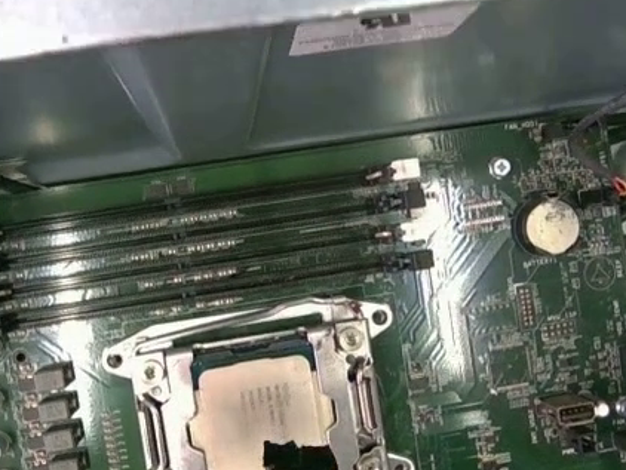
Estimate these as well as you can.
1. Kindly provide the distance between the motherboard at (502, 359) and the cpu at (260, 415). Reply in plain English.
A straight line from the motherboard at (502, 359) to the cpu at (260, 415) would be 9.2 cm long.
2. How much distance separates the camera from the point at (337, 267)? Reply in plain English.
The camera sees the point at (337, 267) at a depth of 21.2 cm.
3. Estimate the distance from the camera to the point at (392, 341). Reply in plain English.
The distance between the lens and the point at (392, 341) is 21.6 cm.
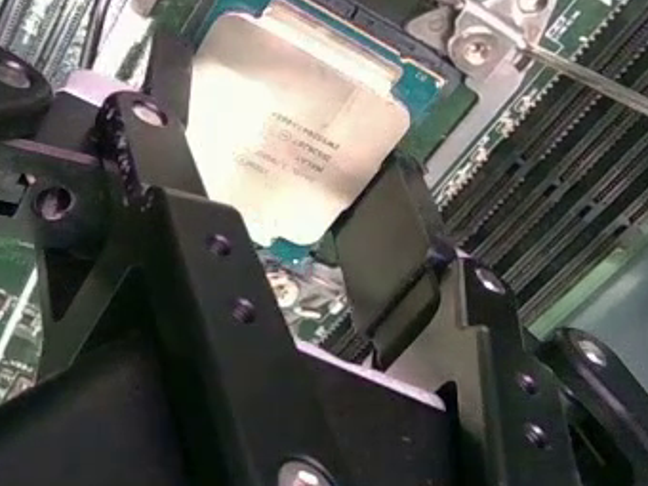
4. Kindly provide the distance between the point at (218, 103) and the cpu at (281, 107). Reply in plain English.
A straight line from the point at (218, 103) to the cpu at (281, 107) would be 1.2 cm long.
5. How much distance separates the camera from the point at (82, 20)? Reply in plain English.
The camera sees the point at (82, 20) at a depth of 13.9 cm.
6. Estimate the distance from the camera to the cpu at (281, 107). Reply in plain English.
The distance between the lens and the cpu at (281, 107) is 14.0 cm.
